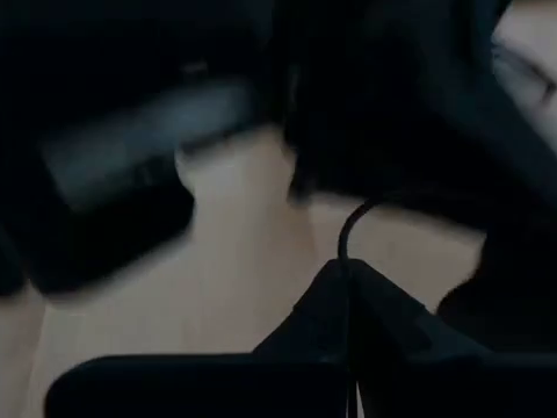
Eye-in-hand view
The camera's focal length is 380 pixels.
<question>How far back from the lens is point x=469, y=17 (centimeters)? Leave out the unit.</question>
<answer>8.3</answer>
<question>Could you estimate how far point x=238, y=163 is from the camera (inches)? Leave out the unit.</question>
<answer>11.4</answer>
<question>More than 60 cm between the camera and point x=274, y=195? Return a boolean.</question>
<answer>False</answer>
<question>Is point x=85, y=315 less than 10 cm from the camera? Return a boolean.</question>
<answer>False</answer>
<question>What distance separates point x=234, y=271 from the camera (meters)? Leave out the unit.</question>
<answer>0.242</answer>
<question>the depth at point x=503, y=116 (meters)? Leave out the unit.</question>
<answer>0.081</answer>
